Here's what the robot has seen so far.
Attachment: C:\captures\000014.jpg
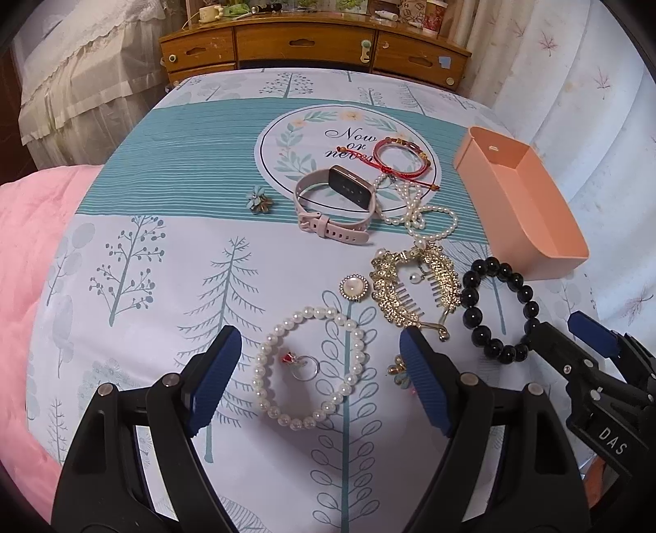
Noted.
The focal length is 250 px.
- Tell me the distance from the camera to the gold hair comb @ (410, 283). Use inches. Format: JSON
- {"result_in": 7.0}
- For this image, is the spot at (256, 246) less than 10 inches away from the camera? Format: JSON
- {"result": true}
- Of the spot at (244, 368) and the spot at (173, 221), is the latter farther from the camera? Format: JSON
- {"result": true}
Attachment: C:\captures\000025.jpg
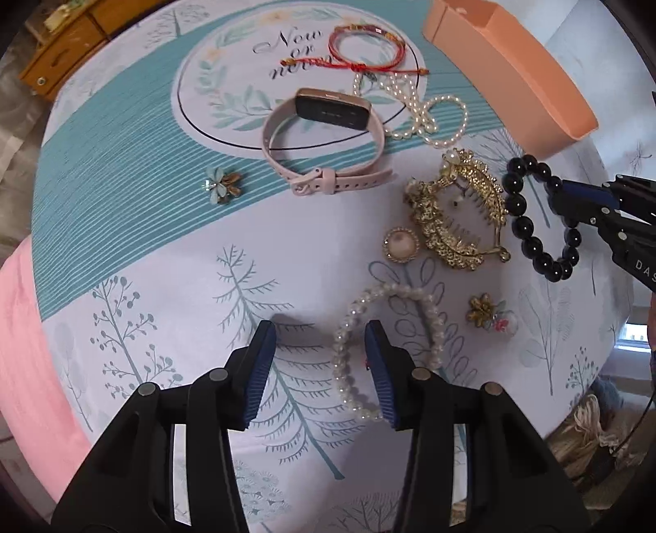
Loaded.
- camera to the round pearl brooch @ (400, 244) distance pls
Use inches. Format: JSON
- {"result_in": 5.1}
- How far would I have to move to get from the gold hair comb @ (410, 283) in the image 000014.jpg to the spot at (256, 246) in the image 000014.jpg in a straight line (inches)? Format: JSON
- {"result_in": 4.7}
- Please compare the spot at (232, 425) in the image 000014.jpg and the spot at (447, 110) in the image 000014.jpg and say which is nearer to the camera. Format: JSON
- {"result": "spot at (232, 425) in the image 000014.jpg"}
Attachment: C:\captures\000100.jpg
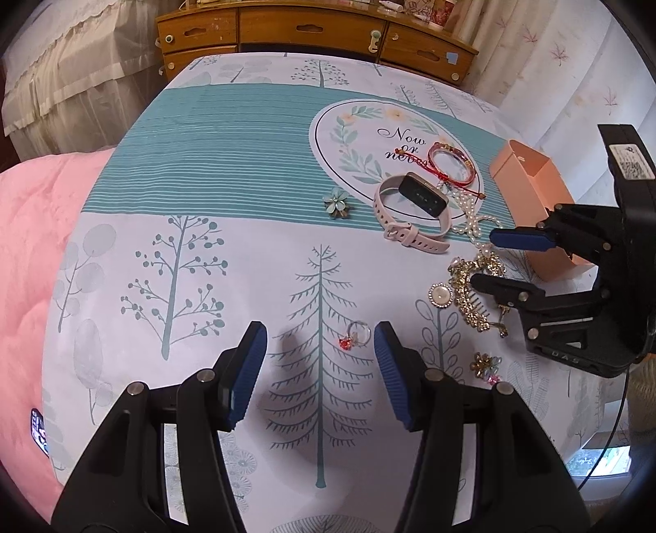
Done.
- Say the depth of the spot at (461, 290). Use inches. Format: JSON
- {"result_in": 6.8}
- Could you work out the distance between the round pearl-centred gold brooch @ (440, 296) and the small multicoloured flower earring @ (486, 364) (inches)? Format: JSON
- {"result_in": 2.7}
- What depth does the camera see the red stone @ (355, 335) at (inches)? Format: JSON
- {"result_in": 6.0}
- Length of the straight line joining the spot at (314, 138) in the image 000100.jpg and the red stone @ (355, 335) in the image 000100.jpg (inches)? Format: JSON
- {"result_in": 7.4}
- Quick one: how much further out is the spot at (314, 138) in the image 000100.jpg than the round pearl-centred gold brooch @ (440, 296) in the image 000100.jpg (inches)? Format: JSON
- {"result_in": 2.3}
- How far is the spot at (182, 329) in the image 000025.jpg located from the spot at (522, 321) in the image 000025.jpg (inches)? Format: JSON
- {"result_in": 8.6}
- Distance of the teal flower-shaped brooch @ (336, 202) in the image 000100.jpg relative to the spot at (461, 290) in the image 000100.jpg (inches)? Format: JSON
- {"result_in": 4.7}
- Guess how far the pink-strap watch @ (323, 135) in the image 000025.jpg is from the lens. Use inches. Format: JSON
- {"result_in": 5.5}
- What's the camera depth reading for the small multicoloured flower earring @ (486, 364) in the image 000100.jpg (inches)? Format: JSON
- {"result_in": 5.9}
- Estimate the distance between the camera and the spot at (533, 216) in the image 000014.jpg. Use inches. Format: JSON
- {"result_in": 9.0}
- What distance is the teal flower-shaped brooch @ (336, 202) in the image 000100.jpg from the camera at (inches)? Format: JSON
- {"result_in": 7.2}
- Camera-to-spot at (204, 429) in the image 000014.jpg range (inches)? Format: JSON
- {"result_in": 4.7}
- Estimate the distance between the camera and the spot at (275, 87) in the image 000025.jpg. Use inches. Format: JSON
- {"result_in": 5.6}
